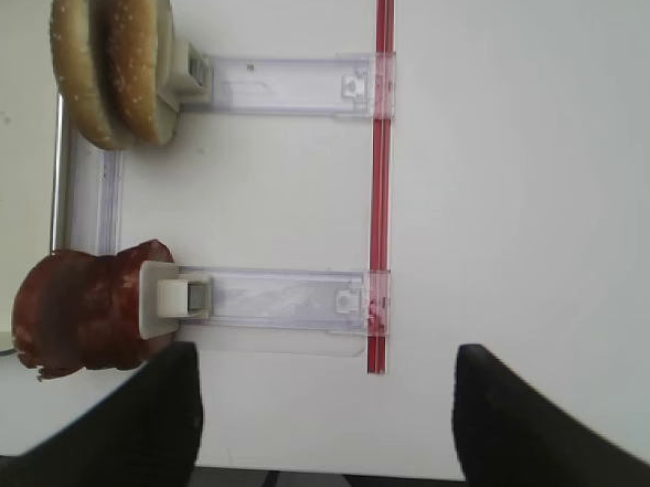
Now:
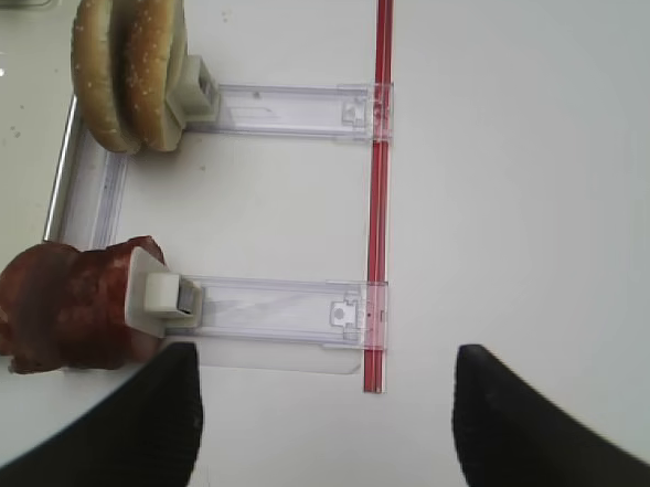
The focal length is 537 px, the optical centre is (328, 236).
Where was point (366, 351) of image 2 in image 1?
[370, 337]
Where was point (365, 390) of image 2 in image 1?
[369, 371]
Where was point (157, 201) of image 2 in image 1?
[158, 189]
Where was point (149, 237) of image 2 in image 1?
[155, 241]
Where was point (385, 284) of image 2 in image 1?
[388, 272]
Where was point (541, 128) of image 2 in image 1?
[551, 99]
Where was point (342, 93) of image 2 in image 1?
[341, 64]
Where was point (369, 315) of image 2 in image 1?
[372, 302]
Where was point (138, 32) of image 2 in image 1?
[120, 31]
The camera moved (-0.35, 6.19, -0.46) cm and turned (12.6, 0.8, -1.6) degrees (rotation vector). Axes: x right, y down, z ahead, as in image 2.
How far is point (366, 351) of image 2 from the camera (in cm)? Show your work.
Same point in image 1: (370, 337)
Lens distortion: small
Without the rotation = (370, 337) rotated by (-12.6, -0.8, 1.6) degrees = (360, 468)
Parallax in y = 468 - 351 = 117 px
Pixels from centre = 468 - 236 = 232 px
Depth = (focal length · move down - pixels from centre · move ahead) / parallax = (537 · 6.19 - 232 · (-0.46)) / 117 = (3324.03 - (-106.72)) / 117 = 3430.75 / 117 = 29.3 cm
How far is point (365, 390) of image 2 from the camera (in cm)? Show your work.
Same point in image 1: (369, 371)
Lens distortion: small
Without the rotation = (369, 371) rotated by (-12.6, -0.8, 1.6) degrees = (359, 507)
Parallax in y = 507 - 390 = 117 px
Pixels from centre = 507 - 236 = 271 px
Depth = (focal length · move down - pixels from centre · move ahead) / parallax = (537 · 6.19 - 271 · (-0.46)) / 117 = (3324.03 - (-124.66)) / 117 = 3448.69 / 117 = 29.5 cm
